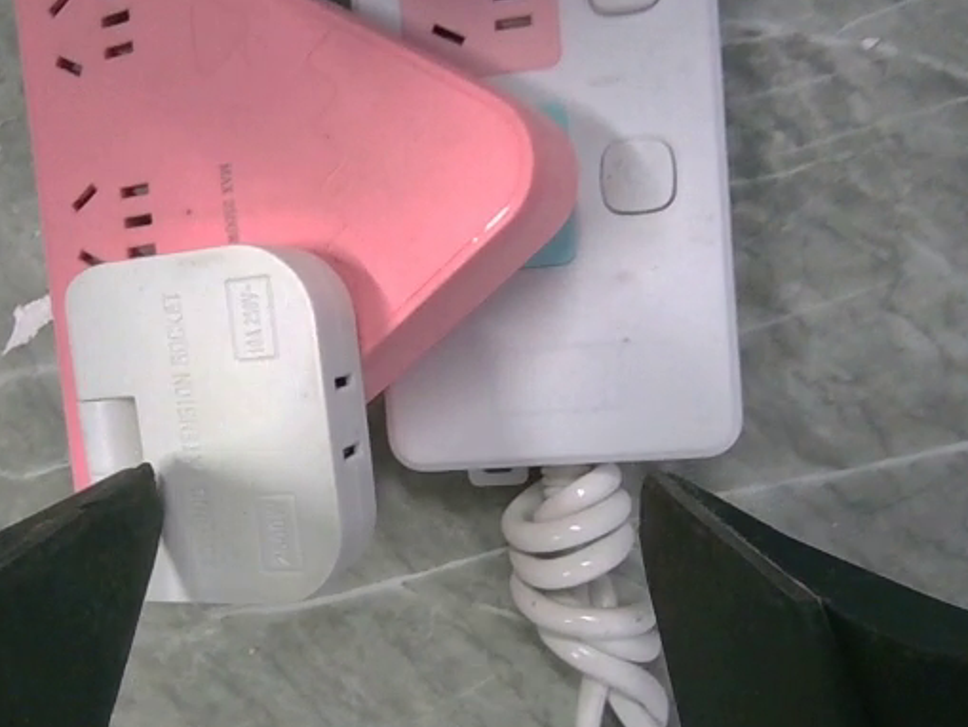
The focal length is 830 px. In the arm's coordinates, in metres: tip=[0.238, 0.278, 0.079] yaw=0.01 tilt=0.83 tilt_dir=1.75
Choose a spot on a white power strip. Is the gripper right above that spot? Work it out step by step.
White power strip: pixel (582, 375)
Spot straight below the gripper: (441, 457)
Offset right in the picture ≈ 0.031 m
Offset up in the picture ≈ 0.019 m
Picture right, in the arm's axes = (cos(yaw), sin(yaw)) = (cos(0.01), sin(0.01)) = (1.000, 0.010)
Picture up, in the arm's axes = (-sin(yaw), cos(yaw)) = (-0.010, 1.000)
Move = offset right × picture right + offset up × picture up = 0.031 × (1.000, 0.010) + 0.019 × (-0.010, 1.000) = (0.031, 0.019) m
Target = tip + move = (0.238, 0.278) + (0.031, 0.019) = (0.269, 0.297) m
Length of the move = √(0.031² + 0.019²) = 0.036 m
Lined up (within 0.02 m)? 0.036 ≥ 0.02, so no
